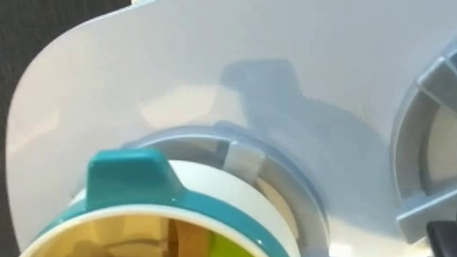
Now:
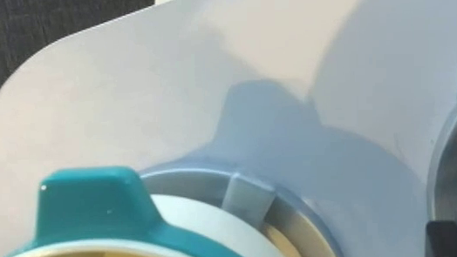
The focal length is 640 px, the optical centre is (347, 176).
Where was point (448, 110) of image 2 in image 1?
[406, 86]
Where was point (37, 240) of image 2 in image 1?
[86, 206]
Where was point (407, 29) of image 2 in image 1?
[374, 18]
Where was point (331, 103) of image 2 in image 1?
[311, 79]
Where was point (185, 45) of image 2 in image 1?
[187, 31]
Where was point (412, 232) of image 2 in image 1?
[379, 186]
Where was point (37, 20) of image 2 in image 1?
out of view
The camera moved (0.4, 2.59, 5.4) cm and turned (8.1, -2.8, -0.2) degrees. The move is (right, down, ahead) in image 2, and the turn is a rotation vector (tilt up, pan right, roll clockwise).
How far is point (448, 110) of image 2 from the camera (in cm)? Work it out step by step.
In image 1: (406, 86)
Lens distortion: small
Corrected for the turn = (406, 86) rotated by (-8.1, 2.8, 0.2) degrees = (437, 177)
Disparity in y = 177 − 110 = 67 px
Pixels from centre = 177 − 176 = 1 px
Depth = (focal length × move down − pixels from centre × move ahead) ÷ disparity = (640 × 2.59 − 1 × 5.4) ÷ 67 = (1657.6 − 5.4) ÷ 67 = 1652.2 ÷ 67 = 24.7 cm
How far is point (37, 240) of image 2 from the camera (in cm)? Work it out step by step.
In image 1: (86, 206)
Lens distortion: small
Corrected for the turn = (86, 206) rotated by (-8.1, 2.8, 0.2) degrees = (118, 296)
Disparity in x = 118 − 37 = 81 px
Pixels from centre = 118 − 347 = -229 px
Depth = (focal length × move right − pixels from centre × move ahead) ÷ disparity = (640 × 0.4 − (-229) × 5.4) ÷ 81 = (256 − (-1236.6)) ÷ 81 = 1492.6 ÷ 81 = 18.4 cm
